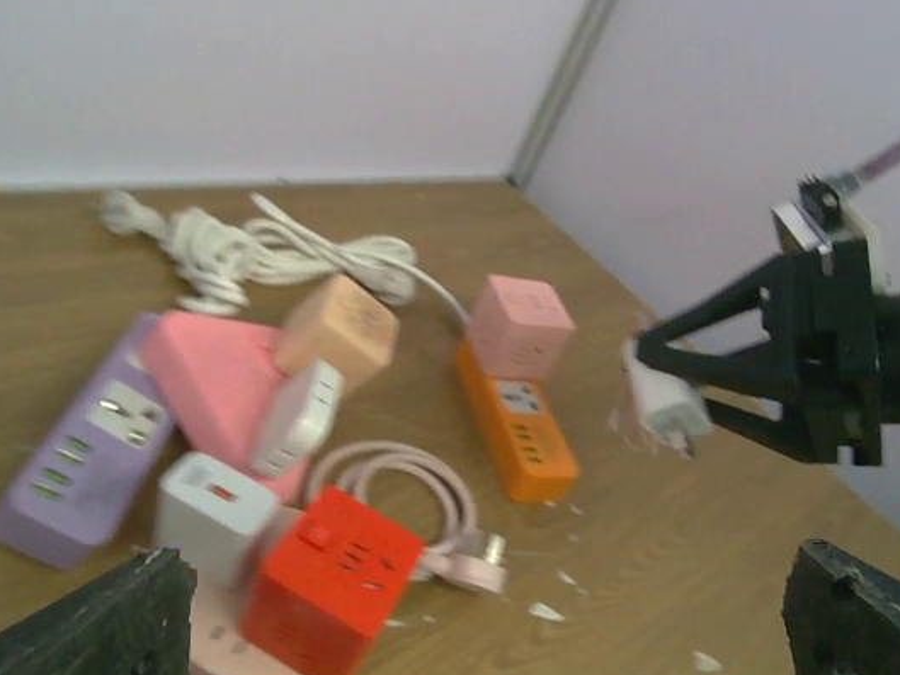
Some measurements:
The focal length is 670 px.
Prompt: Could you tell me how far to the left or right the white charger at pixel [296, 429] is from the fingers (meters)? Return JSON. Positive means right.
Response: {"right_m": -0.096}

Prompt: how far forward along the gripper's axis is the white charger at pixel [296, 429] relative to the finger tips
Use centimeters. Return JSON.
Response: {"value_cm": 22.2}

